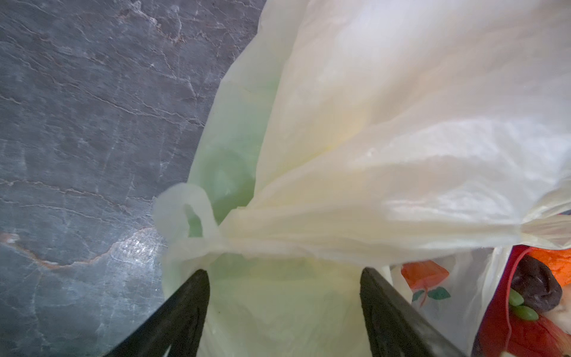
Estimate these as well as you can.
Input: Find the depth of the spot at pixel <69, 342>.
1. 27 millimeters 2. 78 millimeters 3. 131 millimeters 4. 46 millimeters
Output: 3. 131 millimeters
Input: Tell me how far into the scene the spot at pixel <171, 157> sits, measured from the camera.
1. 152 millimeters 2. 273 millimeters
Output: 1. 152 millimeters
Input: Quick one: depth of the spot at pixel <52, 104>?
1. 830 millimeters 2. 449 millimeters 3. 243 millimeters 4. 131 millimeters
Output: 4. 131 millimeters
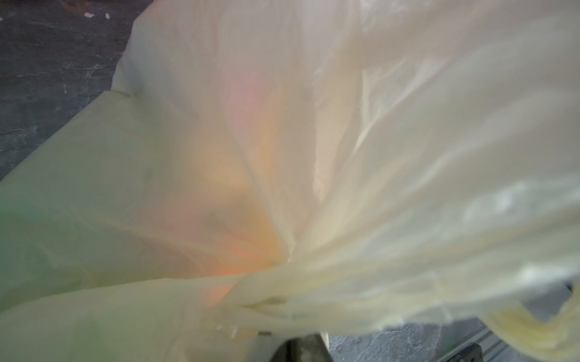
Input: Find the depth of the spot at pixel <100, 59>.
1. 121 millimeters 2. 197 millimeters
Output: 2. 197 millimeters
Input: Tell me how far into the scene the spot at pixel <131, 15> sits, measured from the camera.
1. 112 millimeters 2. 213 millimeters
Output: 2. 213 millimeters
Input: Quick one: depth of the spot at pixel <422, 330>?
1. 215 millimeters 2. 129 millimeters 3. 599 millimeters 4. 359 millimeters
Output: 4. 359 millimeters
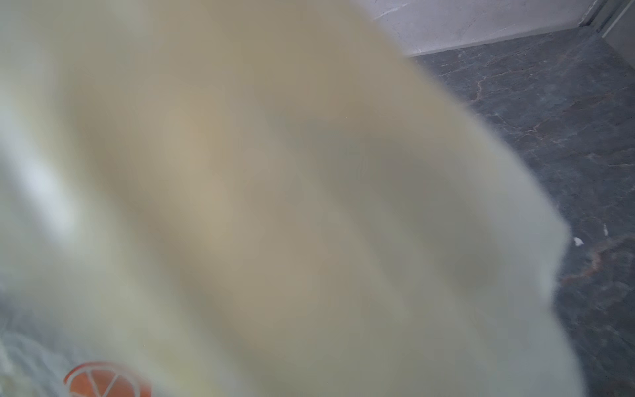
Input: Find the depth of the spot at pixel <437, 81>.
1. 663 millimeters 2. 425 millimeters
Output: 2. 425 millimeters
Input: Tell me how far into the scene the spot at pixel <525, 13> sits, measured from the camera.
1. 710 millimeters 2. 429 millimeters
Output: 2. 429 millimeters
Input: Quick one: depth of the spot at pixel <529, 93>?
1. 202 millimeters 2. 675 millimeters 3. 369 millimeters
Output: 3. 369 millimeters
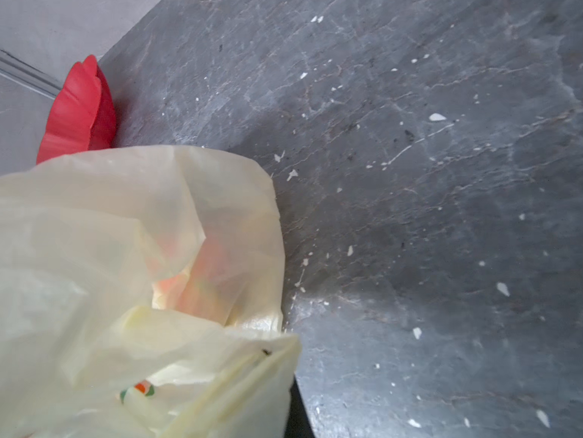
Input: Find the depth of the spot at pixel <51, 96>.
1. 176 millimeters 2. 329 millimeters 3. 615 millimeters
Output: 3. 615 millimeters
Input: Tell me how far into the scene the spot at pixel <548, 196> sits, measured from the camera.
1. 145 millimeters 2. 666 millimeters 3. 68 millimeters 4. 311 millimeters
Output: 1. 145 millimeters
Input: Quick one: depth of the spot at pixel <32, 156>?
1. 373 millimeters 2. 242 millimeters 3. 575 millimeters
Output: 3. 575 millimeters
